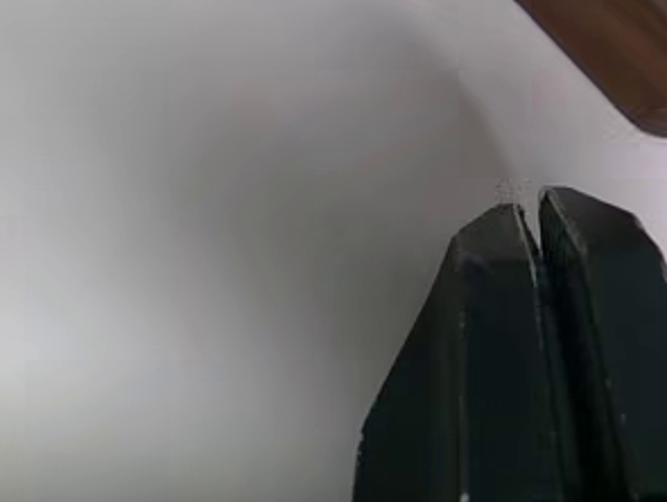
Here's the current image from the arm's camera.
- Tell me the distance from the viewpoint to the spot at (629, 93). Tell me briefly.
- The spot at (629, 93) is at a depth of 4.5 in.
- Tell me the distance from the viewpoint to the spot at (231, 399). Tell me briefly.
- The spot at (231, 399) is at a depth of 3.9 in.
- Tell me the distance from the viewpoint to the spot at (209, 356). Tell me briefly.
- The spot at (209, 356) is at a depth of 3.9 in.
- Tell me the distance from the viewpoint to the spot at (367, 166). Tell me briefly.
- The spot at (367, 166) is at a depth of 4.3 in.
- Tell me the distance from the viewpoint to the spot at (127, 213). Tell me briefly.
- The spot at (127, 213) is at a depth of 4.0 in.
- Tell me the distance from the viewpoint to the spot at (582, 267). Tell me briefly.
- The spot at (582, 267) is at a depth of 2.8 in.
